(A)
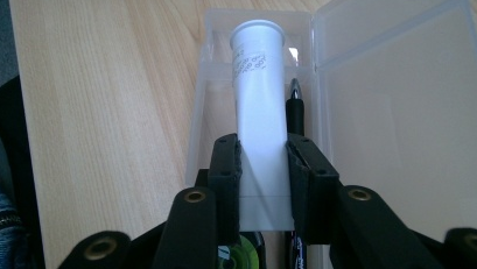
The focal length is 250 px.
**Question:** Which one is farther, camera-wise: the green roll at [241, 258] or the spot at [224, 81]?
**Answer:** the spot at [224, 81]

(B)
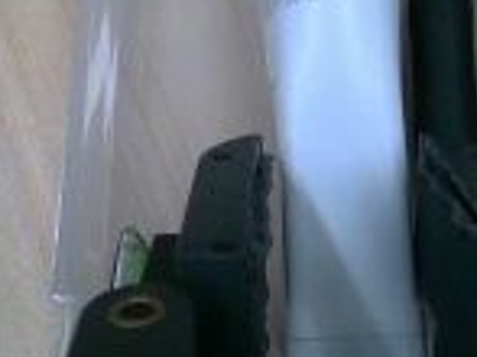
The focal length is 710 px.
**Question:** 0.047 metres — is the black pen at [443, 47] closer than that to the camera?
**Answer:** no

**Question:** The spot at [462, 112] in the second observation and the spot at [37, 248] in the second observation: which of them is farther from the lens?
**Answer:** the spot at [37, 248] in the second observation

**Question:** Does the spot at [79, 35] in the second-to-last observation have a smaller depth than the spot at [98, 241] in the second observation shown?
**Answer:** no

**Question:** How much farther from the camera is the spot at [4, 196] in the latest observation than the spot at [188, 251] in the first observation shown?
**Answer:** 0.083 metres

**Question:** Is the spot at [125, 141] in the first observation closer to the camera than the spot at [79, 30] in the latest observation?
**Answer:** no

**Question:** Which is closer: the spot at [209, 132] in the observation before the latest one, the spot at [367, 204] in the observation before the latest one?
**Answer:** the spot at [367, 204] in the observation before the latest one

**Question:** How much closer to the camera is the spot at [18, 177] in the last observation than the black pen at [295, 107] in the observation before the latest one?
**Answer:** 0.023 metres

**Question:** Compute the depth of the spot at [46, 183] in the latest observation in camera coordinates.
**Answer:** ~0.133 metres

